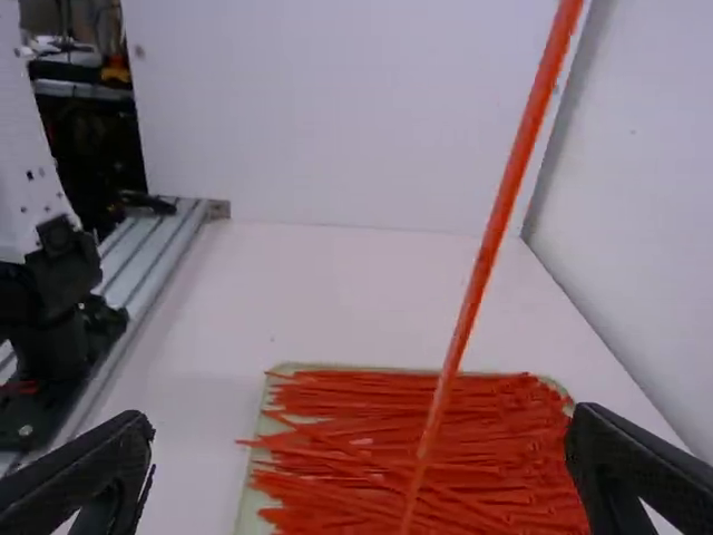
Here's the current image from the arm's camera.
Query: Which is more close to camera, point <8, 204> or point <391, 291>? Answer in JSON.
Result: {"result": "point <8, 204>"}
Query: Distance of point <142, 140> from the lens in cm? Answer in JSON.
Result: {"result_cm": 80.3}
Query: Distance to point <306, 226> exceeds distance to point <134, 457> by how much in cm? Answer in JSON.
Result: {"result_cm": 80.3}
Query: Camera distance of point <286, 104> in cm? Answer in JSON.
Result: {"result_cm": 78.0}
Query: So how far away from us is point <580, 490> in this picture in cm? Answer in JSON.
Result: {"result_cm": 9.0}
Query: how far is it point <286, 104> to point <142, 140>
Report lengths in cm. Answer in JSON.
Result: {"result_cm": 27.9}
